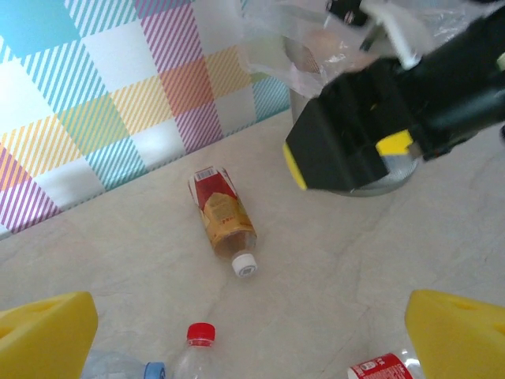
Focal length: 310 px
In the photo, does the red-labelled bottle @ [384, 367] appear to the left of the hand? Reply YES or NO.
NO

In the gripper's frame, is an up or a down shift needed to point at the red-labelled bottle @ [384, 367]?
down

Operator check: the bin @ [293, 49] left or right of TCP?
right

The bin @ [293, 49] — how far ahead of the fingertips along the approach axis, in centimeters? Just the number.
32.8

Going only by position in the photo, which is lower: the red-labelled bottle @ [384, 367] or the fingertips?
the red-labelled bottle @ [384, 367]

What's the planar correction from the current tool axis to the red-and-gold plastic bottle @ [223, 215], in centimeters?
left 3.4 / down 14.7

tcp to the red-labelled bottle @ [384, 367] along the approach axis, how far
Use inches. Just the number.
4.7

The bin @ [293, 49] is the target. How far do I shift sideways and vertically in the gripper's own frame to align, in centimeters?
right 5.4 / up 6.3

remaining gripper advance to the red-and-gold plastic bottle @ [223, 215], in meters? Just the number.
0.304

